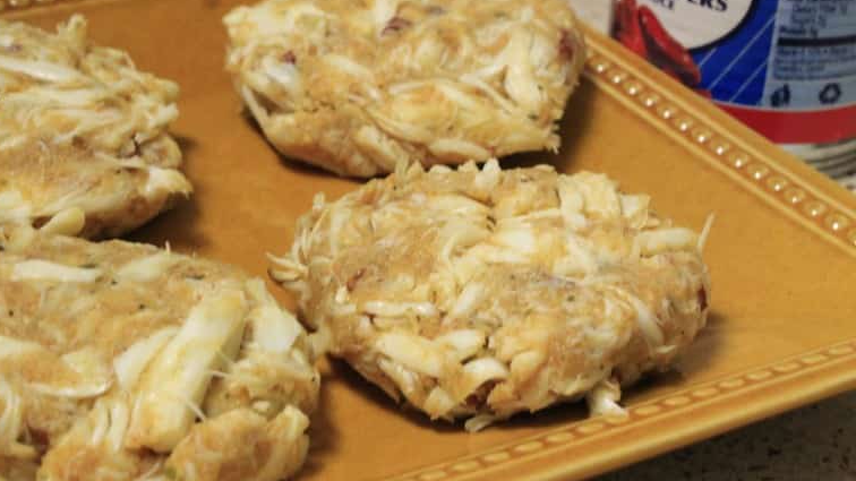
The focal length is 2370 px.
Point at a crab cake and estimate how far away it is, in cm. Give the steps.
Location: (498, 286)
Edges: (272, 273), (707, 300)
Apparent size = sqrt((707 - 272)^2 + (300 - 273)^2) = 436 px
Actual size ≈ 8.8 cm
Depth = focal length * actual size / apparent size = 2370 * 8.8 / 436 = 47.8 cm
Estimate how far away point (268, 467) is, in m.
0.45
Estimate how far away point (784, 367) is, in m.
0.47
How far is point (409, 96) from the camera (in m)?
0.54
